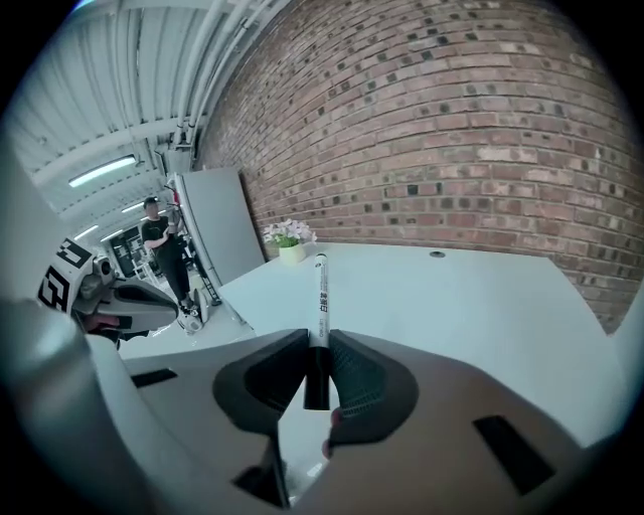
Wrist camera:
distance camera the white barrel near [320, 288]
a. 7 centimetres b. 14 centimetres
-> b
Under 200 centimetres from the camera, the point at [348, 214]?
a. No b. Yes
-> b
which one is more distant the point at [221, 185] or the point at [440, 220]
a. the point at [440, 220] b. the point at [221, 185]
-> b
